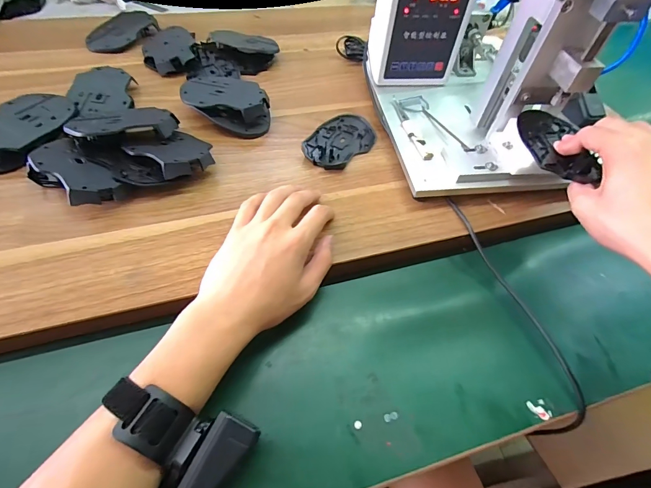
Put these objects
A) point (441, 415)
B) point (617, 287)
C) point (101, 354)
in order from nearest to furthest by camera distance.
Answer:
point (441, 415), point (617, 287), point (101, 354)

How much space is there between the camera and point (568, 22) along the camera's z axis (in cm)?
32.4

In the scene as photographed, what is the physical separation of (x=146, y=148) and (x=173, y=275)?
158 mm

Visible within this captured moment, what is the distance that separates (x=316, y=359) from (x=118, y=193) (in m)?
0.262

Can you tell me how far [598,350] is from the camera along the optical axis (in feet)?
1.120

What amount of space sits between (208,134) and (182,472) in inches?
14.49

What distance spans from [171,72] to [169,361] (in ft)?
1.452

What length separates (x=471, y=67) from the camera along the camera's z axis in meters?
0.531

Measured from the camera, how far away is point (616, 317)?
36.9 centimetres

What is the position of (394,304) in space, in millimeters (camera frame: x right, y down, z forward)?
(69, 60, 352)

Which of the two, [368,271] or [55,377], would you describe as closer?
[368,271]

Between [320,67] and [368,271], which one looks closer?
[368,271]

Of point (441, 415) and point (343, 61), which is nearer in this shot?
point (441, 415)

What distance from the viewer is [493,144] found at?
0.411 metres

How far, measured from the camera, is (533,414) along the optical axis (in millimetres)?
302

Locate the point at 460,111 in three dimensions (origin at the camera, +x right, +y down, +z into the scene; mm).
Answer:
(184, -180, 476)

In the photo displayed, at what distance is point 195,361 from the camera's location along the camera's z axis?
0.815 feet

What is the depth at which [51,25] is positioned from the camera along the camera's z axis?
2.016 feet

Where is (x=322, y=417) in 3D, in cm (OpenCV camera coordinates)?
(-0.3, 14.3, 28.8)

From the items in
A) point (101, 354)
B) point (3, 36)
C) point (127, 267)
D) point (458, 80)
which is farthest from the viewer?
point (3, 36)

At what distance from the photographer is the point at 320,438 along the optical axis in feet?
0.918

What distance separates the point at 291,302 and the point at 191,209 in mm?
157

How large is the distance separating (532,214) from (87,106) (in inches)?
21.57
